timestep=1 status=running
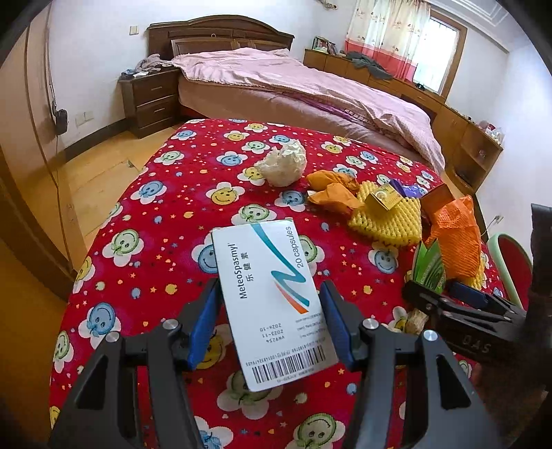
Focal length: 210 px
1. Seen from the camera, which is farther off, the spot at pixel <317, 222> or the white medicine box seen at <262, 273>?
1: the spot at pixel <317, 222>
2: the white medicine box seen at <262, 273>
1
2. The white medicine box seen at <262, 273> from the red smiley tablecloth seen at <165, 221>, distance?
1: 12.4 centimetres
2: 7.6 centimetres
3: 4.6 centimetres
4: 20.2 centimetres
1
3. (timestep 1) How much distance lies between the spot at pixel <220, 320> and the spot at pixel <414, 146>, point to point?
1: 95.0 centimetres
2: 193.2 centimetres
1
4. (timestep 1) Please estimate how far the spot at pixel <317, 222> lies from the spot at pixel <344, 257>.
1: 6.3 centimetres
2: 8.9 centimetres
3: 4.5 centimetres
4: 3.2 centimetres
3
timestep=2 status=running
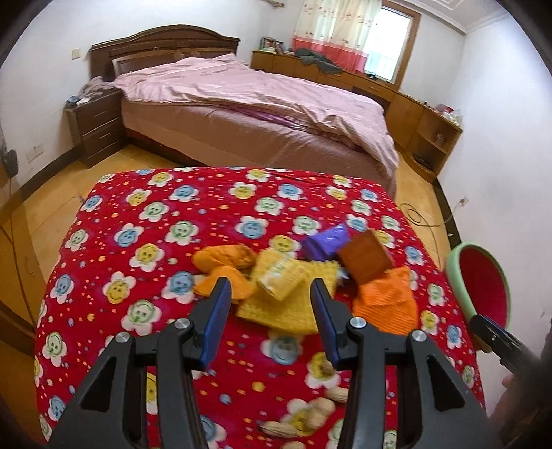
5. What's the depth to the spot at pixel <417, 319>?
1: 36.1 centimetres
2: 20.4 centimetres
2
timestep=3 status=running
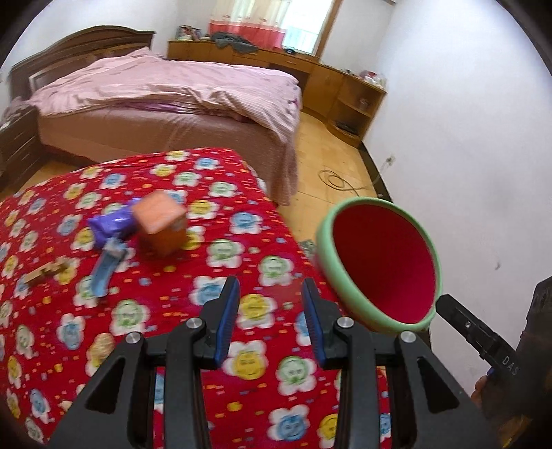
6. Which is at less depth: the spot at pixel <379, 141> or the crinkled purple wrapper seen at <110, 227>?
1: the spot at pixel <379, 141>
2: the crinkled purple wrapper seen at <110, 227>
2
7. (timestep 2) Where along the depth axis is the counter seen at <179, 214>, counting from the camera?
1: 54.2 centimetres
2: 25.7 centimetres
2
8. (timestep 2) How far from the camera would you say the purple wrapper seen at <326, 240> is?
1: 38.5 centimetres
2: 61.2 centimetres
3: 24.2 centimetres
3
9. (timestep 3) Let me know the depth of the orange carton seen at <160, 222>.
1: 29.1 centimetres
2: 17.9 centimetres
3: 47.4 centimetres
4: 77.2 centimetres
2
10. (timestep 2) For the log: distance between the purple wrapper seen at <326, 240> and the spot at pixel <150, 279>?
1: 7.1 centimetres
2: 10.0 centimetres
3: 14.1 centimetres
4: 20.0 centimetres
4
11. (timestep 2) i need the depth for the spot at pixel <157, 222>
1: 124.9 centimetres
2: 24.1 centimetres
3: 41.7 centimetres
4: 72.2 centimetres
2
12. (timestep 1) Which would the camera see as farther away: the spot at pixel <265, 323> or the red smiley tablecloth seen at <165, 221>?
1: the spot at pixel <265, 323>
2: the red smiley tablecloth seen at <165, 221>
2
